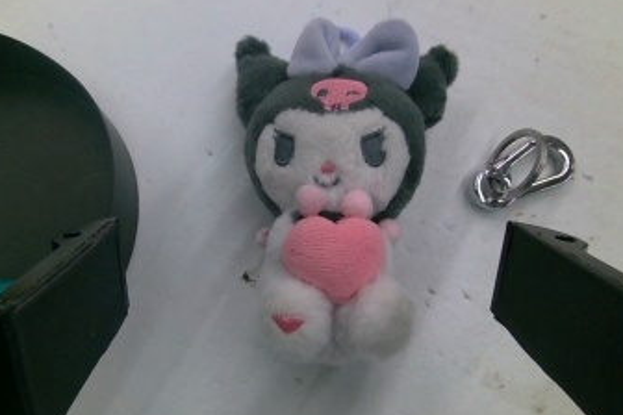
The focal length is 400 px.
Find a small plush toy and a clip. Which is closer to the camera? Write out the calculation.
Small plush toy: pixel (338, 108), depth: about 13.0 cm
Clip: pixel (494, 193), depth: about 16.8 cm
Compare the depths: 13.0 < 16.8
Answer: small plush toy
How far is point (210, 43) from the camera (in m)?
0.200
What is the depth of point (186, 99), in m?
0.191
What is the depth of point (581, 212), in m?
0.170
